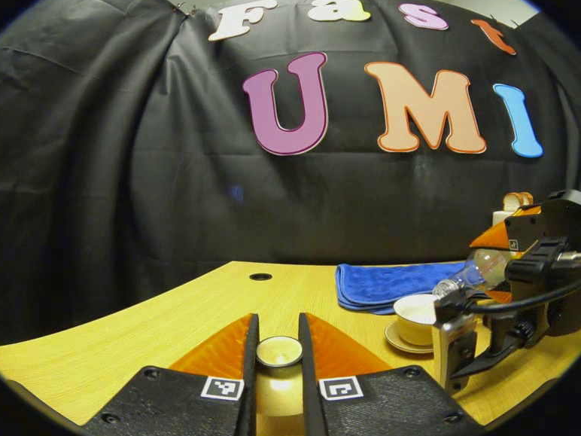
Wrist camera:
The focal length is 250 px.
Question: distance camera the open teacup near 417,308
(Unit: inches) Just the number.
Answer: 9.2

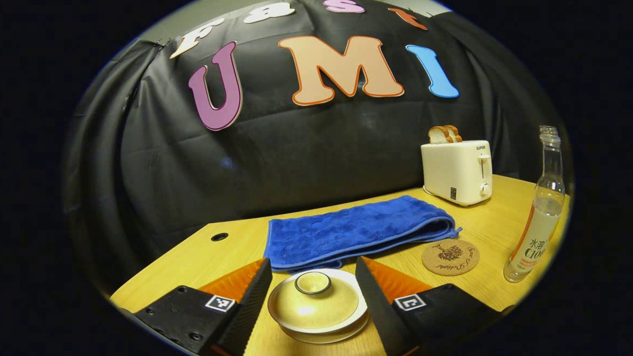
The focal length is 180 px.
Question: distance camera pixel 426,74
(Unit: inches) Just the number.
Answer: 15.7

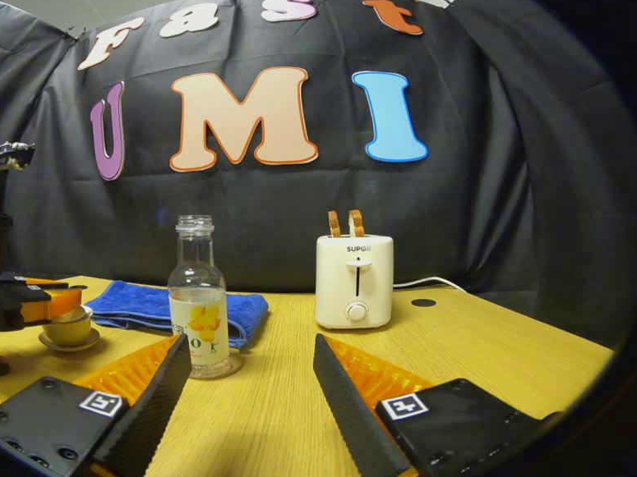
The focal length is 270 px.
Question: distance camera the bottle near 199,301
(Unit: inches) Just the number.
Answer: 8.7

